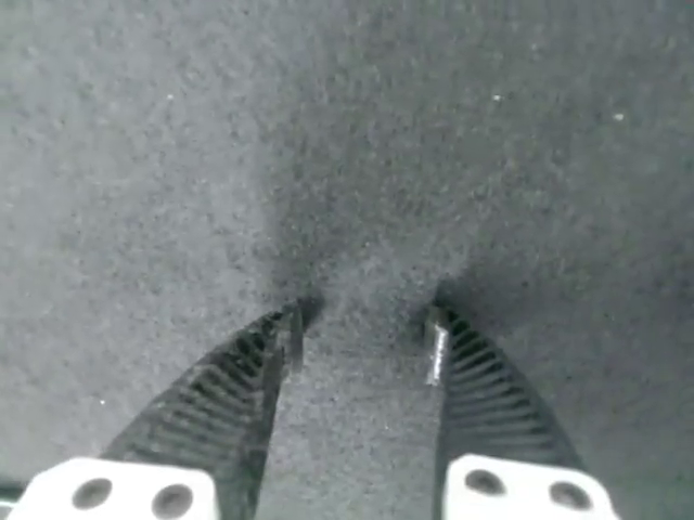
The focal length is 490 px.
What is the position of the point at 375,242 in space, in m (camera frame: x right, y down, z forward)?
(0.008, -0.003, 0.116)

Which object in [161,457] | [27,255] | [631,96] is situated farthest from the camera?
[27,255]

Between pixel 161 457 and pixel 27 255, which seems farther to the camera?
pixel 27 255

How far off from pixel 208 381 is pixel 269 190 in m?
0.044

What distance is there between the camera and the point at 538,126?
104 mm

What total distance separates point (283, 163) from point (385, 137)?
23mm

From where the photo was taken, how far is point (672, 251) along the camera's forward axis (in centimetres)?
11.1

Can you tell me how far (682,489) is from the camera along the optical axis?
5.35 inches

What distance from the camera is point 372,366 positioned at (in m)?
0.129

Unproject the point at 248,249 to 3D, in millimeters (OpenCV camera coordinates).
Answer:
(-22, -1, 119)

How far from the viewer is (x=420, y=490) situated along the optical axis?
0.466 ft

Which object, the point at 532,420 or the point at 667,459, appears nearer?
the point at 532,420

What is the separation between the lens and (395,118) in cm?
10.5

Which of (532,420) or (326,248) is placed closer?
(532,420)

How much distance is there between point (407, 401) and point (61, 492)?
85 mm

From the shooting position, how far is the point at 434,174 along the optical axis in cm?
10.9

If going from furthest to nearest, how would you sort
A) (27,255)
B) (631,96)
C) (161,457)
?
(27,255) → (631,96) → (161,457)

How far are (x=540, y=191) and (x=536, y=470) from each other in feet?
0.193

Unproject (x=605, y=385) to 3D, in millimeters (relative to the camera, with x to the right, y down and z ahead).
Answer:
(67, 33, 125)

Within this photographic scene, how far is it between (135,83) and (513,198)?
0.284 feet

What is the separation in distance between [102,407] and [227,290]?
0.184 ft

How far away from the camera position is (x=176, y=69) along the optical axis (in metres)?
0.105

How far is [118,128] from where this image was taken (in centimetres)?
11.1
